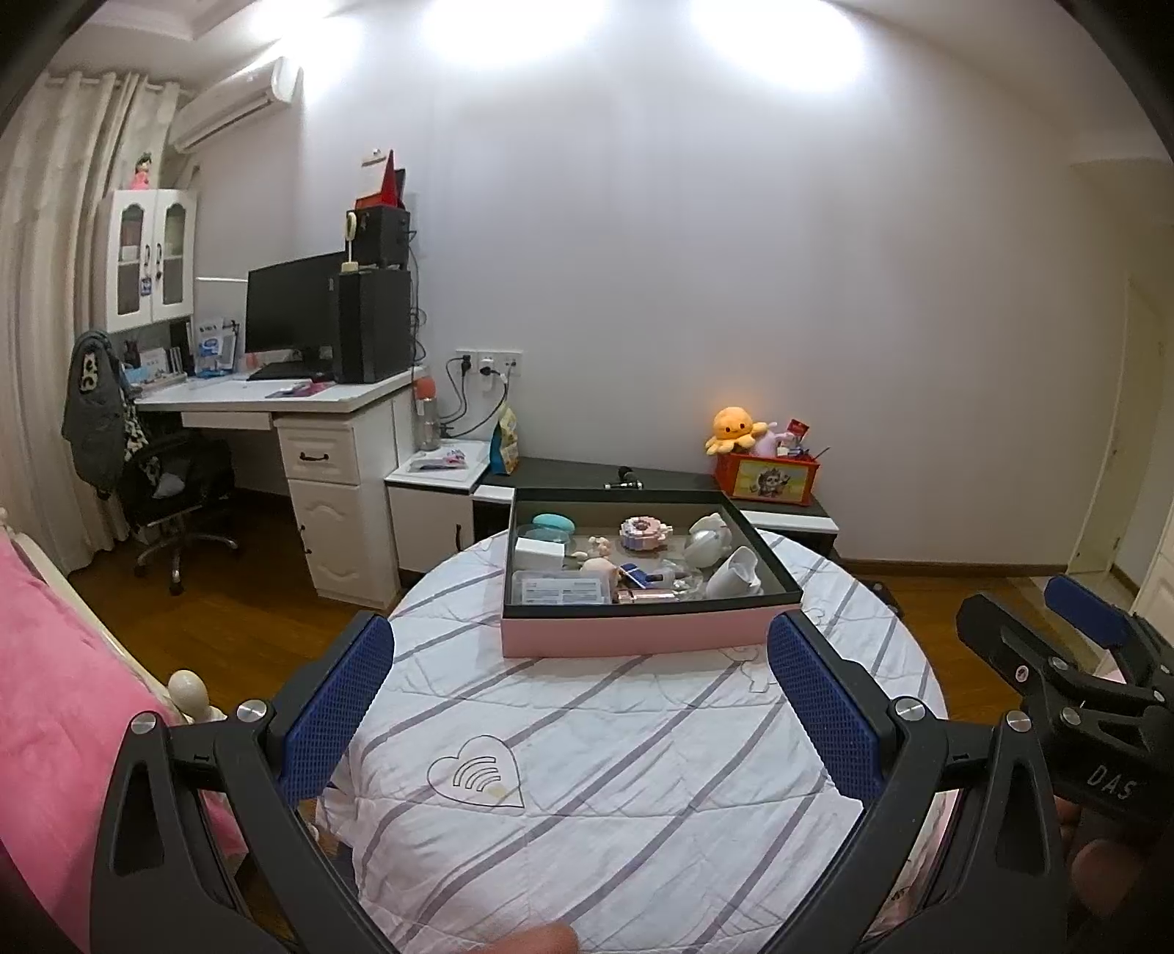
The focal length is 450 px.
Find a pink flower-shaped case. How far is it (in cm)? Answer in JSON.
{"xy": [644, 534], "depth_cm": 52.8}
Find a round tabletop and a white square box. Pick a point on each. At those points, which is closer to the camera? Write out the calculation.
Round tabletop: at (632, 793), depth ≈ 24.8 cm
White square box: at (540, 555), depth ≈ 43.2 cm
Depths: 24.8 < 43.2
Closer: round tabletop
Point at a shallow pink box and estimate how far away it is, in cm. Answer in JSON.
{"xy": [646, 632], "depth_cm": 36.8}
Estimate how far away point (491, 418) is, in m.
1.617
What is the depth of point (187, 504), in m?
1.274
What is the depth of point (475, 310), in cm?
149.1
